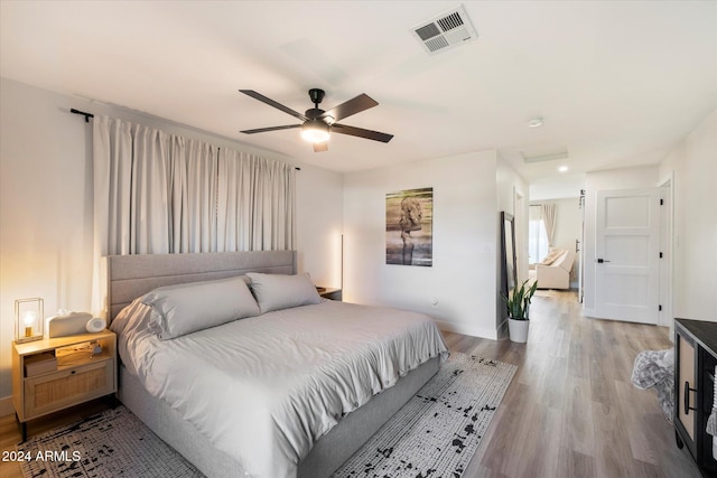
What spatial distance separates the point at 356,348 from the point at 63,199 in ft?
8.78

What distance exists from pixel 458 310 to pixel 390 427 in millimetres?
2441

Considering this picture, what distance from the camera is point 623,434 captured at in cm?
208

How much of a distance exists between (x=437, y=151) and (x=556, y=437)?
10.7 ft

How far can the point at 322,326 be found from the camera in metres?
2.49

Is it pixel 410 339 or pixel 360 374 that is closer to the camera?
pixel 360 374

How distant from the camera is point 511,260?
4766 mm

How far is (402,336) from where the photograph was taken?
238cm

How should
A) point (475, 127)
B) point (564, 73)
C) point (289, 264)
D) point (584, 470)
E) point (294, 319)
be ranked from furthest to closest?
point (289, 264) > point (475, 127) > point (294, 319) > point (564, 73) > point (584, 470)

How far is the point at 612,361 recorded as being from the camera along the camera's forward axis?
3312mm

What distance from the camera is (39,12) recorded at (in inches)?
63.1

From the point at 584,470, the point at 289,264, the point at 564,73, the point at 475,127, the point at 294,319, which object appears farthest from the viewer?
the point at 289,264

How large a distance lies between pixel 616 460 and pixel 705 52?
2.53 meters

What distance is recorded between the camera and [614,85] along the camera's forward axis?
2.29m

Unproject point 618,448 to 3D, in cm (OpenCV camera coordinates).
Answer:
(165, 133, 195)

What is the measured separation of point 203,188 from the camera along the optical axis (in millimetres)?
3344

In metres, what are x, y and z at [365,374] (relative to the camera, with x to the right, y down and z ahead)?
(0.05, 0.85, 1.94)

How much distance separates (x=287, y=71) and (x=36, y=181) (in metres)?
2.16

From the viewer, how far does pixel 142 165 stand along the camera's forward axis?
2.88 m

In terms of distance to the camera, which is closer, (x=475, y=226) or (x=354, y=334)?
(x=354, y=334)

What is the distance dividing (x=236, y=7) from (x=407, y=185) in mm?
3509

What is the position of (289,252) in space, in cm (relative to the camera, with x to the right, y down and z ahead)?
(-92, 18, 413)
